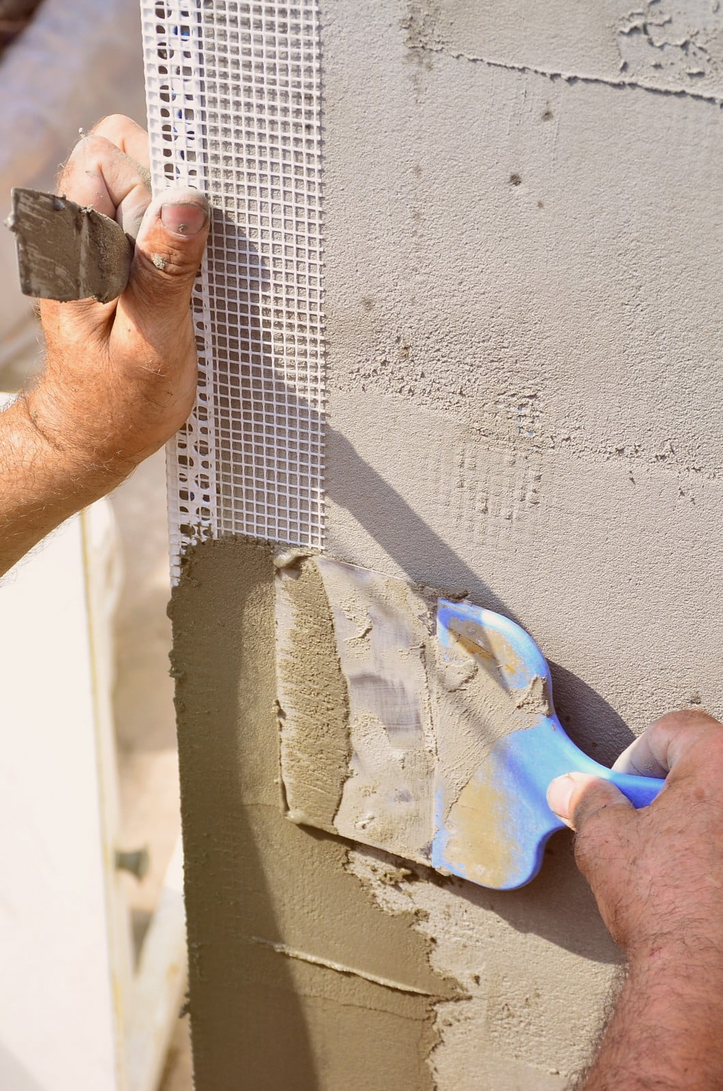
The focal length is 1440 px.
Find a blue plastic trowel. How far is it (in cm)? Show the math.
Pixel: (421, 723)
Edge pixels: (276, 594), (545, 840)
Size in the image = sqrt((545 - 276)^2 + (840 - 594)^2) = 365 px
Actual size ≈ 18.5 cm
Distance from the camera = focal length * actual size / size in the image = 1440 * 18.5 / 365 = 73.0 cm
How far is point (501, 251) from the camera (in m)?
0.626
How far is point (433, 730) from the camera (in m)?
0.734
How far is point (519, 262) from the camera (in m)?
0.625
